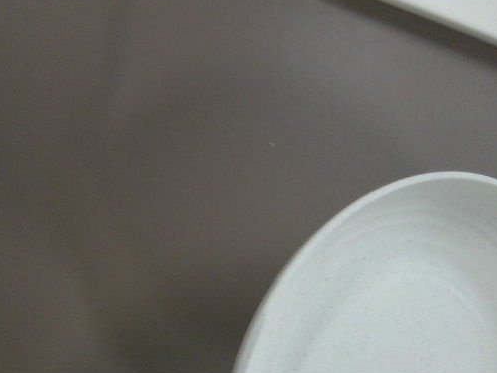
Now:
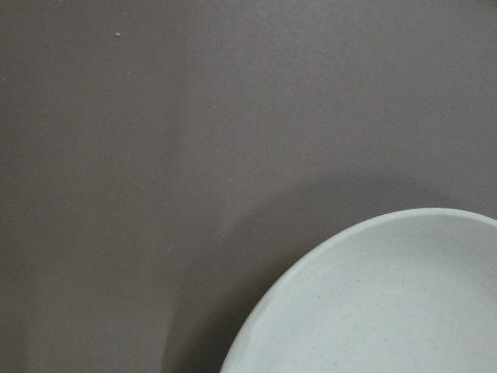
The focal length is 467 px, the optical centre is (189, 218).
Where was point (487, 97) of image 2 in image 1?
out of view
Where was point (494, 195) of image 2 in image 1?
out of view
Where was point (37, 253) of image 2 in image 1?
hidden
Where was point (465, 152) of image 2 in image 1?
out of view
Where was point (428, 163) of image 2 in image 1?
out of view
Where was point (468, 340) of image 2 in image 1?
out of view
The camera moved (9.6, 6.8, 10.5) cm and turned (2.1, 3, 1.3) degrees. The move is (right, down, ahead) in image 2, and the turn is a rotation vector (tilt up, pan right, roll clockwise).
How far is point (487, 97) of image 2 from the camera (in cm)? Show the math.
In image 1: out of view, so can't triangulate
Estimated depth ≈ 23.6 cm
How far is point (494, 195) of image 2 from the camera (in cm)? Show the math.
In image 1: out of view, so can't triangulate
Estimated depth ≈ 23.7 cm
